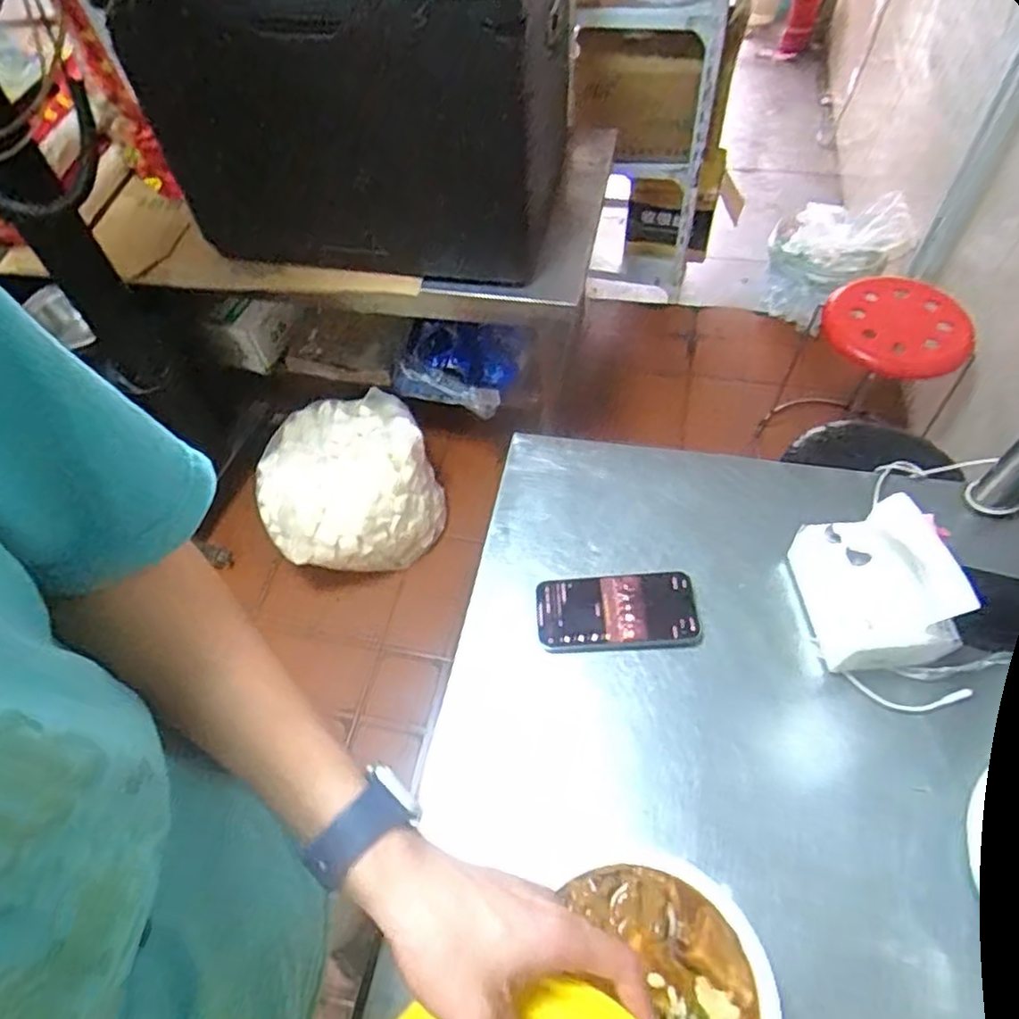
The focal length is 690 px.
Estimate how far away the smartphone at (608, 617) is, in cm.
62.5
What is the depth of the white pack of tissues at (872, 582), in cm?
57.8
